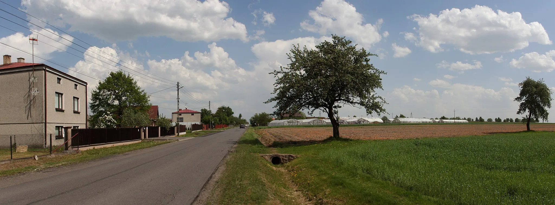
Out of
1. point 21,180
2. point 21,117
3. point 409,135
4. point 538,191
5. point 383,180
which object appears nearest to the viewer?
point 538,191

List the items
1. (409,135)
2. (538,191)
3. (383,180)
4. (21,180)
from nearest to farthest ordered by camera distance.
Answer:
(538,191)
(383,180)
(21,180)
(409,135)

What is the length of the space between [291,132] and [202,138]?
74.8ft

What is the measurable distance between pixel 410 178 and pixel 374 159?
4.14 metres

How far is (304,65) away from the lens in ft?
84.3

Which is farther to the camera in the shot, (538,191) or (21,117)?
(21,117)

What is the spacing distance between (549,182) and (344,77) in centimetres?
1724

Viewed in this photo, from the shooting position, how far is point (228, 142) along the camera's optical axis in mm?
31750

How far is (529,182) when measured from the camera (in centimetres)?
721

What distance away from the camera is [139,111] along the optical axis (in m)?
51.4

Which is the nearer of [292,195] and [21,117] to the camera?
[292,195]

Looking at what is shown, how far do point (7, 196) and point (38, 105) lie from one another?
19566 mm

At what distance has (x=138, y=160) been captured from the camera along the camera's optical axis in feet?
53.9

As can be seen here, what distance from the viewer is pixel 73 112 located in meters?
28.7

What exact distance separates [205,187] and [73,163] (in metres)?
9.91

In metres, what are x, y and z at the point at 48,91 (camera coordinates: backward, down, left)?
(-24.39, -0.87, 17.74)

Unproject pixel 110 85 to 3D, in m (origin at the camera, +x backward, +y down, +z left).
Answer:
(-49.06, -2.59, 25.99)

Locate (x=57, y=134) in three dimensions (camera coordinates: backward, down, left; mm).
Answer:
(-26062, 2654, 18153)

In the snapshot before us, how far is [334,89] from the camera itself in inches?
999

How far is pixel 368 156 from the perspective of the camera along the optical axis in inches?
518

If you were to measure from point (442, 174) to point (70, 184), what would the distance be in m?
10.9

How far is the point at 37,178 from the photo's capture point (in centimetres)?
1098

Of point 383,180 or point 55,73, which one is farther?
point 55,73
